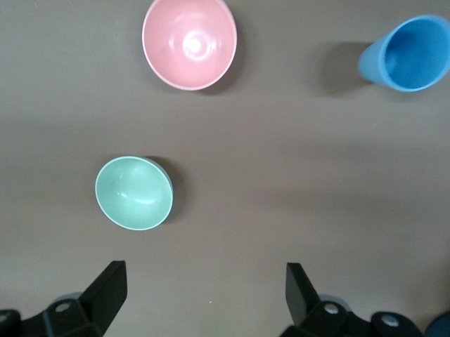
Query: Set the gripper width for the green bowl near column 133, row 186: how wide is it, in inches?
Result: 5.2 in
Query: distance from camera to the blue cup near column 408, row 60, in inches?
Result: 15.2 in
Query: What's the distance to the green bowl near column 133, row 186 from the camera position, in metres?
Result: 0.508 m
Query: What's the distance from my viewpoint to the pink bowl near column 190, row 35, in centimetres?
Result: 42.0 cm
